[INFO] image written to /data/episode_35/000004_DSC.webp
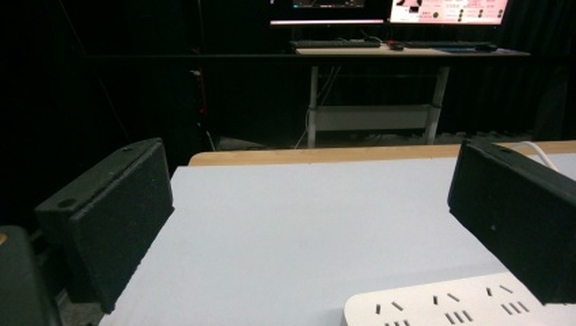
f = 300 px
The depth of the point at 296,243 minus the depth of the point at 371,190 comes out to -9 cm.
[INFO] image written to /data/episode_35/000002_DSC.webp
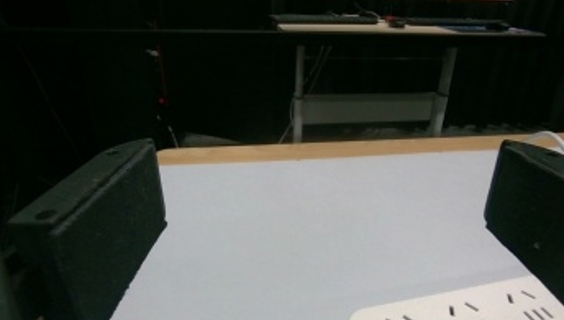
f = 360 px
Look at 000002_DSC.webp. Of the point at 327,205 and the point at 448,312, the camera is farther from the point at 327,205.
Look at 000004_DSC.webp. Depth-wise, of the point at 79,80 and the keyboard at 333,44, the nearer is the point at 79,80.
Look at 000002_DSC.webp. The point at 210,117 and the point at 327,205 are 188 cm apart.
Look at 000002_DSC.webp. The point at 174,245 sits 30 cm from the camera.
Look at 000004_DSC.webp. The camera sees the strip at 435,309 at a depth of 19 cm.
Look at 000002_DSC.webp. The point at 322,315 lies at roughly 24 cm from the camera.
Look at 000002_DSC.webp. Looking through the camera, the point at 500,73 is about 233 cm away.
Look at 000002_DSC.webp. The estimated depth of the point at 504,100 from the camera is 241 cm.
